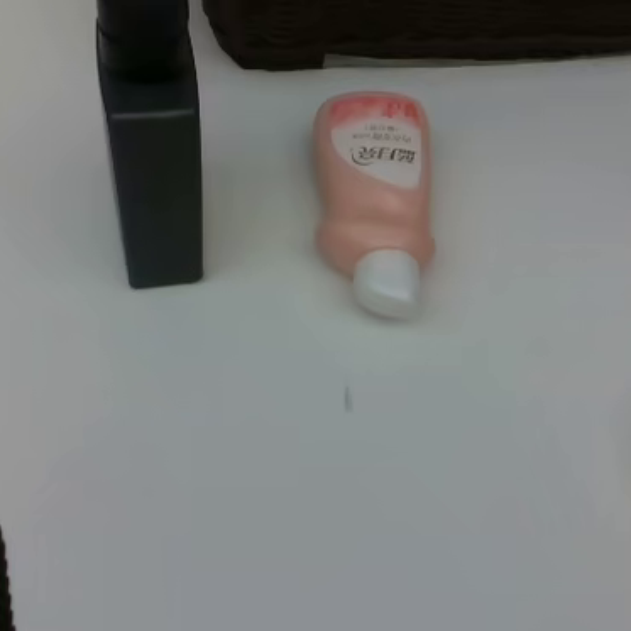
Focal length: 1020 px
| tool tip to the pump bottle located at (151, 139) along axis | 26.6 cm |
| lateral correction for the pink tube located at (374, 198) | Right |
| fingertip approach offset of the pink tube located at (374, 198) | 32.4 cm |
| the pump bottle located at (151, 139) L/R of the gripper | Left |
